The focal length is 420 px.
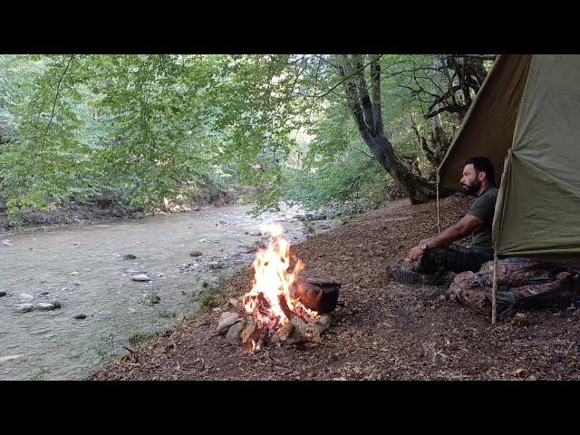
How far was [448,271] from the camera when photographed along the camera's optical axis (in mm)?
4488

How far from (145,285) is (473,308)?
18.7 feet

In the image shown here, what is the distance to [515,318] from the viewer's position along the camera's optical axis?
3381 millimetres

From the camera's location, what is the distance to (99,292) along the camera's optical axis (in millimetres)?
7203

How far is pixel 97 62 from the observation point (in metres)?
5.23

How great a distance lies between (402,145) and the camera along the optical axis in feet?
40.2

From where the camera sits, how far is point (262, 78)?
6.50 m

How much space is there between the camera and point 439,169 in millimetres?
5820

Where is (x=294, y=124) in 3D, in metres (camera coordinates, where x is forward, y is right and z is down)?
(7.46, 0.07, -1.67)

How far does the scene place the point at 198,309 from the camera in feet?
19.5

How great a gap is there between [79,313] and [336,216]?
9.14m

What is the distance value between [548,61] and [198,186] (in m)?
18.9

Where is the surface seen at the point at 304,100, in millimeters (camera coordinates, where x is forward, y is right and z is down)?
(7055, 238, -1990)

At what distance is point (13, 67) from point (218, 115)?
10347 mm

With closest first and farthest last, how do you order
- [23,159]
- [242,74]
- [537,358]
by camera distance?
1. [537,358]
2. [23,159]
3. [242,74]

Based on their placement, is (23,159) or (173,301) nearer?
(23,159)

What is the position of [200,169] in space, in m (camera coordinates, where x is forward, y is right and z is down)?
(12.09, -2.60, -1.38)

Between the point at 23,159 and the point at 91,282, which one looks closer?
the point at 23,159

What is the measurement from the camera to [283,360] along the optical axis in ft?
10.9

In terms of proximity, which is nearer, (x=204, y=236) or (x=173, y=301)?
(x=173, y=301)

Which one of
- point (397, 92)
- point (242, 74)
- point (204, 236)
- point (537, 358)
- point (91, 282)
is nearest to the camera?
point (537, 358)

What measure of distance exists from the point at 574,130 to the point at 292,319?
108 inches

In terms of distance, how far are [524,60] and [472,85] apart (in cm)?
418
